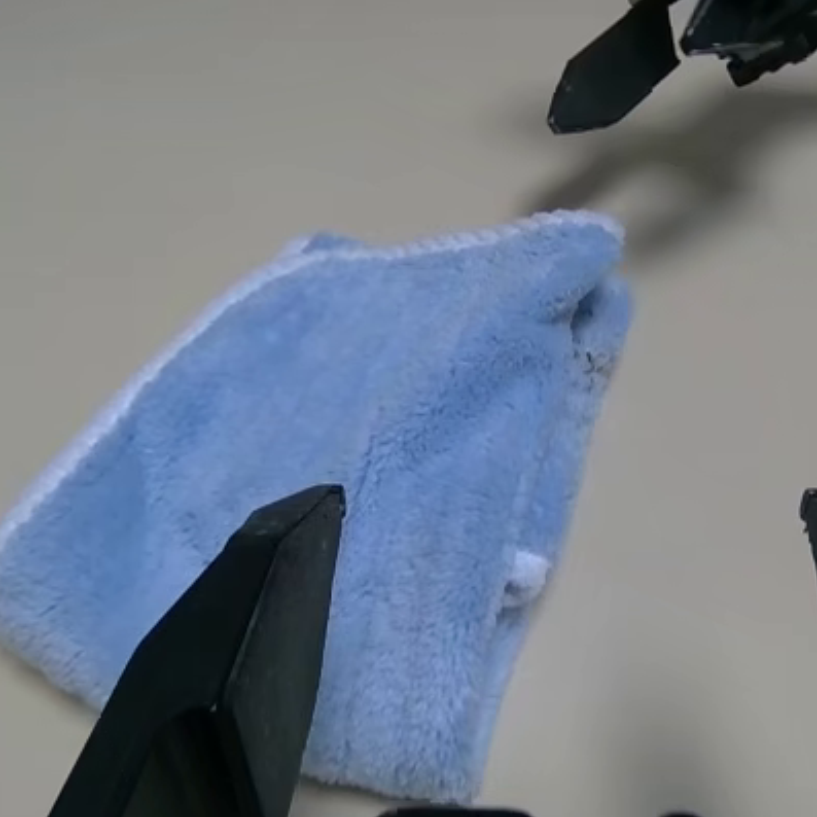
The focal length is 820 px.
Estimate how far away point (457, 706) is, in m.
0.188
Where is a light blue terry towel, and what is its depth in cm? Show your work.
Position in the image: (252, 402)
Edges: (124, 390), (563, 531)
Span in pixels = √((563 − 124)² + (531 − 390)²) = 461 px
Actual span ≈ 14.3 cm
Depth = focal length × actual span ÷ span in pixels = 820 × 14.3 ÷ 461 = 25.4 cm
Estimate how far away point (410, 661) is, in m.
0.196
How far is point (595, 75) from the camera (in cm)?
30.1
